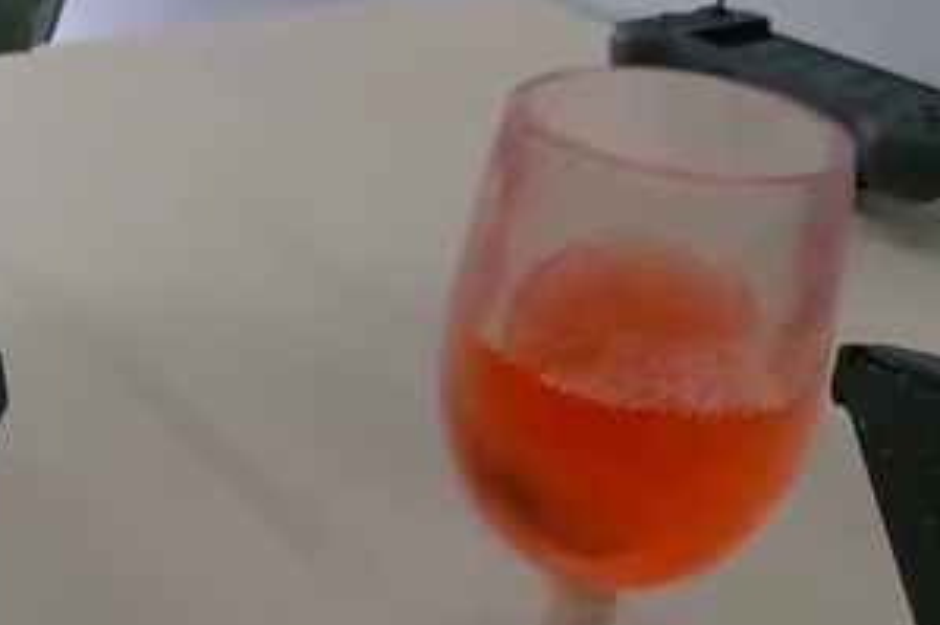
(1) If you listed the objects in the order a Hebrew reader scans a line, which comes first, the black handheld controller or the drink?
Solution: The black handheld controller.
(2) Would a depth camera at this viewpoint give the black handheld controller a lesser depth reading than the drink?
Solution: No.
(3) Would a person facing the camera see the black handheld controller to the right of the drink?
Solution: No.
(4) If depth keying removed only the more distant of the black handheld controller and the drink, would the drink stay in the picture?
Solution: Yes.
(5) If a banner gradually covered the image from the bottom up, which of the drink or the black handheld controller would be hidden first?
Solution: The drink.
